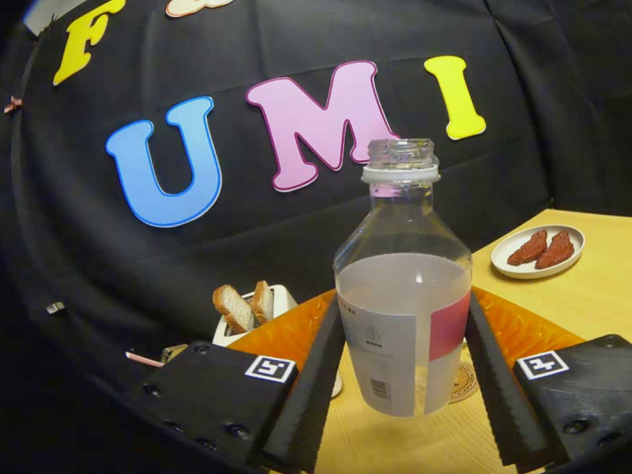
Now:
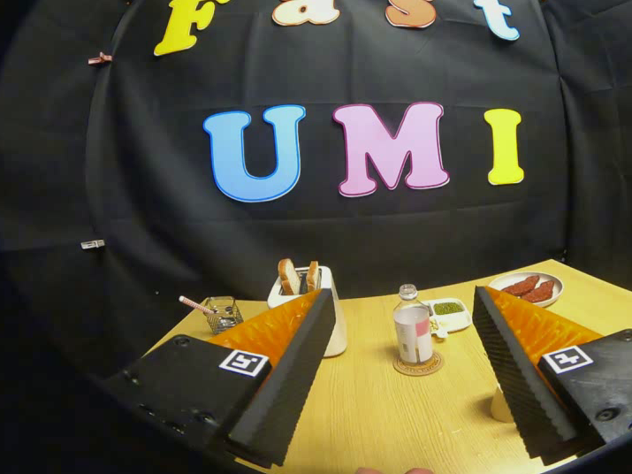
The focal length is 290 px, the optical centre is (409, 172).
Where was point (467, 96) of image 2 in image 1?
[399, 50]
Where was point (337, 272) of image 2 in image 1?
[296, 288]
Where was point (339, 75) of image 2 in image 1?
[248, 53]
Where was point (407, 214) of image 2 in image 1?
[363, 197]
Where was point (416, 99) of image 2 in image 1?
[342, 61]
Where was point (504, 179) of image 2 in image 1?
[465, 131]
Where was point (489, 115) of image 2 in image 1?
[429, 64]
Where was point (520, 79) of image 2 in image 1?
[453, 25]
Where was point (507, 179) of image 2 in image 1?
[469, 131]
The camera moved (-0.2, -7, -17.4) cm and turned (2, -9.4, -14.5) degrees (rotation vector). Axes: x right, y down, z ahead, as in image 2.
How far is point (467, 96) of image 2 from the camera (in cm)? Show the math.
Same point in image 1: (399, 50)
Lens distortion: too large to triangulate
Depth by eye ~ 98.4 cm
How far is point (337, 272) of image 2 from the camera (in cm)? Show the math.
Same point in image 1: (296, 288)
Lens distortion: too large to triangulate
Depth by eye ~ 80.2 cm
